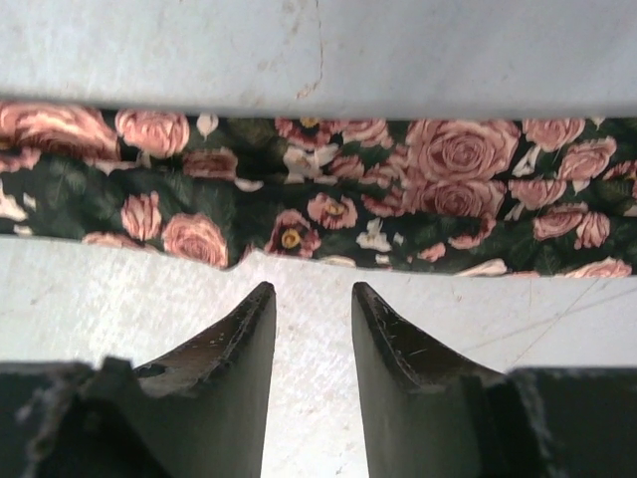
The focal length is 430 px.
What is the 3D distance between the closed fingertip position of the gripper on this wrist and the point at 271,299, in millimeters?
16

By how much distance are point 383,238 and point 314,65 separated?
0.063 meters

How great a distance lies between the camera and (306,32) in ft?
0.423

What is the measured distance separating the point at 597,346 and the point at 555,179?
0.360 feet

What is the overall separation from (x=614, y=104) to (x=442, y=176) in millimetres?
65

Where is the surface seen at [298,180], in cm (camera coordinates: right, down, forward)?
(-0.7, -2.0, 14.7)

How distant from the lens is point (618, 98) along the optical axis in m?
0.149

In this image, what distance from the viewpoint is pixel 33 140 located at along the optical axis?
0.435 feet

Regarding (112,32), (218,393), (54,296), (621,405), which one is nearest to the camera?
(621,405)

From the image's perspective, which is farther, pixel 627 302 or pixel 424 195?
pixel 627 302

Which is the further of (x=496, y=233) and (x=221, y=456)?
(x=496, y=233)

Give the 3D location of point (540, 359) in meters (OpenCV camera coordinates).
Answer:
(0.114, 0.062, 0.220)

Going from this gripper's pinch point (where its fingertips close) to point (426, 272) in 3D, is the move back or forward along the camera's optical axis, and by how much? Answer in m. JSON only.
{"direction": "forward", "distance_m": 0.021}

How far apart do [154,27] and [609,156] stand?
0.527 feet

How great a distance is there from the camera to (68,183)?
0.437 ft

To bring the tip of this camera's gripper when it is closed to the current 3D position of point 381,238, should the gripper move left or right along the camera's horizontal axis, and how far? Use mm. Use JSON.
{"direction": "right", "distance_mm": 25}

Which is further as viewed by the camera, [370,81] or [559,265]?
[559,265]

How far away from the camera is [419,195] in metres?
0.155

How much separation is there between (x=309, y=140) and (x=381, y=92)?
0.094 ft

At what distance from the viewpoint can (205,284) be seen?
174 millimetres

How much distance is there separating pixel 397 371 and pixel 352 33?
0.337 ft

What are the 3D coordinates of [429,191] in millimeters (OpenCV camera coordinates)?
(40, -17, 155)

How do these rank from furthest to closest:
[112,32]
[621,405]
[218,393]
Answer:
[112,32], [218,393], [621,405]

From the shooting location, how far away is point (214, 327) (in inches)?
3.99

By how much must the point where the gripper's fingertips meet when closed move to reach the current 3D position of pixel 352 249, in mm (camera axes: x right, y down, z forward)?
(15, -14, 10)

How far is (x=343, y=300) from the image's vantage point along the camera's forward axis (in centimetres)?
18.6

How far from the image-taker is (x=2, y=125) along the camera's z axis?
5.10 inches
